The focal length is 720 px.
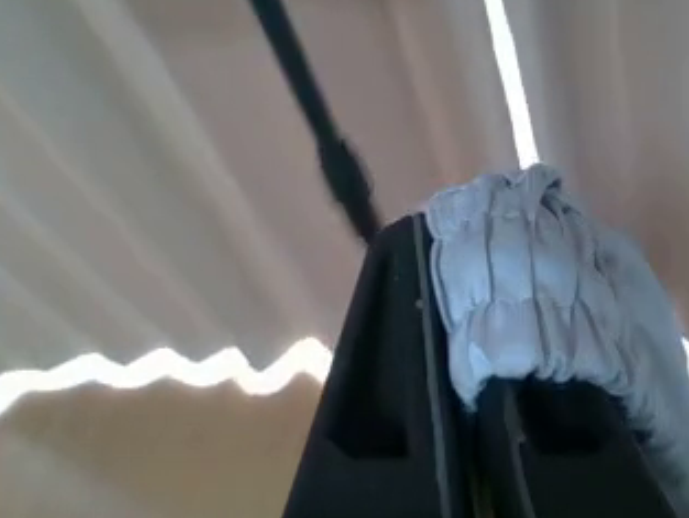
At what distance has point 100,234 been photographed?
116.5 cm

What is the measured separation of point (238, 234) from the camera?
1.122 metres

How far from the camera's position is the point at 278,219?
105.8 cm

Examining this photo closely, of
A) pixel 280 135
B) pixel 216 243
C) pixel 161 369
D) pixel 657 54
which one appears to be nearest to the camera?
pixel 657 54

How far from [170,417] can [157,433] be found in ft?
0.127

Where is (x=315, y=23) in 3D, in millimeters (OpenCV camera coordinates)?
(-31, -253, 772)

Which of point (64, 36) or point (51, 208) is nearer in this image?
point (64, 36)

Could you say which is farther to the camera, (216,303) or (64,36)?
(216,303)

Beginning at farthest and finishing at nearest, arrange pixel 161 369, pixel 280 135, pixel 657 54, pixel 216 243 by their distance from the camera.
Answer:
1. pixel 161 369
2. pixel 216 243
3. pixel 280 135
4. pixel 657 54

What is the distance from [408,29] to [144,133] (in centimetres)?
40.4

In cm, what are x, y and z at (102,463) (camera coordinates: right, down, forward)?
(-48.5, 40.8, 144.7)

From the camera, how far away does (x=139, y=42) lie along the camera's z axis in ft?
2.717

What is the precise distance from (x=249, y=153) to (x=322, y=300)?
345 millimetres

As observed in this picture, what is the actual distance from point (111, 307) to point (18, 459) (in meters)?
0.453

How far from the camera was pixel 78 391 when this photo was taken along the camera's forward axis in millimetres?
1590

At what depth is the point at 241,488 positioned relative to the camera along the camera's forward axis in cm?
130.0

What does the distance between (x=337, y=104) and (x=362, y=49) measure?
0.268 feet

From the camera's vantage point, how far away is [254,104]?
2.914 ft

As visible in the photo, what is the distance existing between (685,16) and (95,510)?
1.287m

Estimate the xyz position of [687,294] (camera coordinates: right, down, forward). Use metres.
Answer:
(0.510, 0.051, 1.036)

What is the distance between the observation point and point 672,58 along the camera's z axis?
737 mm

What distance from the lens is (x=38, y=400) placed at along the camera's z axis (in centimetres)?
161.4

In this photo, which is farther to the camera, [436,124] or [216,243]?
[216,243]
